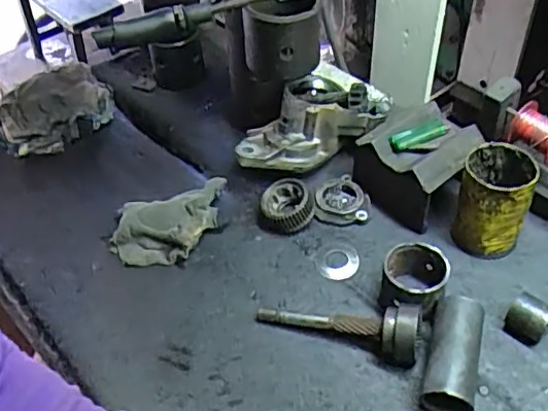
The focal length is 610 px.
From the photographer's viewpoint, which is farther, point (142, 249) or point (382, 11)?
point (382, 11)

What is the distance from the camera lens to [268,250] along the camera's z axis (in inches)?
28.53

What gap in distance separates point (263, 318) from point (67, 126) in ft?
1.485

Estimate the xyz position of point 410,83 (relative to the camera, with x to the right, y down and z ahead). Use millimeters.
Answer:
(237, -211, 1047)

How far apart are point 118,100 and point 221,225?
341 mm

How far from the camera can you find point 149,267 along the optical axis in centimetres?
73.7

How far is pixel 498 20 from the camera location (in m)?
1.182

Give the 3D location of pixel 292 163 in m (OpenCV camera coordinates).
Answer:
(0.023, -0.055, 0.788)

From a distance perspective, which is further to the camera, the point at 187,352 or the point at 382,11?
the point at 382,11

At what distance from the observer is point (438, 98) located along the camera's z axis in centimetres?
133.1

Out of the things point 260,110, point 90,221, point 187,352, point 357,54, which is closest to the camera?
point 187,352

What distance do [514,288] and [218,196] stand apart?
36.9 centimetres

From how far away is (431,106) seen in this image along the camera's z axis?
2.453 feet

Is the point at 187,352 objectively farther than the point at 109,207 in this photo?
No

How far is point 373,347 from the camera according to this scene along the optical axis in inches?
24.73

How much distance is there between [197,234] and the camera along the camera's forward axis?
725mm

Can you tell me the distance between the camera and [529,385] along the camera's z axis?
589 millimetres

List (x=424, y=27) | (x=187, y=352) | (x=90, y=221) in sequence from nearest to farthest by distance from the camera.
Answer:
(x=187, y=352), (x=90, y=221), (x=424, y=27)

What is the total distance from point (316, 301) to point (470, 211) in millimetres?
200

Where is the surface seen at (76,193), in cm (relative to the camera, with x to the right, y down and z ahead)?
(-26.8, -1.7, 83.4)

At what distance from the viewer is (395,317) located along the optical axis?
1.982 feet

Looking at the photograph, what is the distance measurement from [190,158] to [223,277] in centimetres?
23.5

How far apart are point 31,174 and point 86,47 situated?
207.6 centimetres
